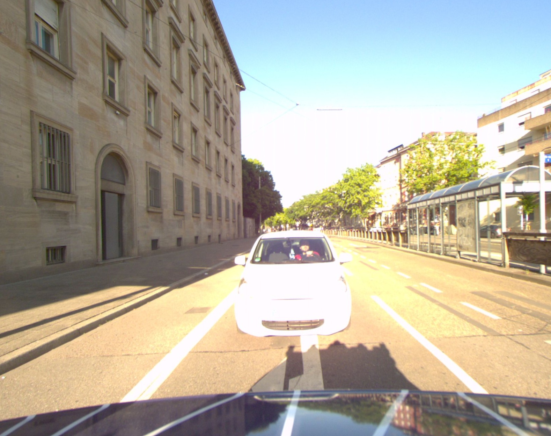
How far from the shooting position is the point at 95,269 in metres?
11.9

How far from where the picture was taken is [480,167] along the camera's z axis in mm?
39152

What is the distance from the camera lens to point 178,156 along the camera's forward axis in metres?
20.3

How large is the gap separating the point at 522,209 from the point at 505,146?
1229cm

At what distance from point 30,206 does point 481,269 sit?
13367 mm

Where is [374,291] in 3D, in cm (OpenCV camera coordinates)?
(248, 184, 770)

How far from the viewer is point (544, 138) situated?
32.8 metres

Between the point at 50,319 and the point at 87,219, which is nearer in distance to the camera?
the point at 50,319

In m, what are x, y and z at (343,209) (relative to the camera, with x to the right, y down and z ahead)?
(17.00, -1.89, 78.20)

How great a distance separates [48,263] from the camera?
33.3 ft

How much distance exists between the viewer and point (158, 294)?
819 cm

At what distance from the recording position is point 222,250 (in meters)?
21.9

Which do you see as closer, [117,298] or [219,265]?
[117,298]

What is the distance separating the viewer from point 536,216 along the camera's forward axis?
109 feet

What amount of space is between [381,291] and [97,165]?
10.9m

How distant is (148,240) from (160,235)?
1.44 m

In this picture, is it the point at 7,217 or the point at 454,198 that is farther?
the point at 454,198

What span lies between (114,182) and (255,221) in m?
40.7

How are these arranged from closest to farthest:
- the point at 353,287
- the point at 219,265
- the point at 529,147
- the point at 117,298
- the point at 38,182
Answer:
the point at 117,298 → the point at 353,287 → the point at 38,182 → the point at 219,265 → the point at 529,147

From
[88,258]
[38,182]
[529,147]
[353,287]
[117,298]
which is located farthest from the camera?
[529,147]

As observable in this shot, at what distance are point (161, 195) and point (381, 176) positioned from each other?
59811 mm

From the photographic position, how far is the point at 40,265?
31.4ft

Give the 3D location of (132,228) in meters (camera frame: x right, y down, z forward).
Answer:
(-6.30, 0.50, 14.63)
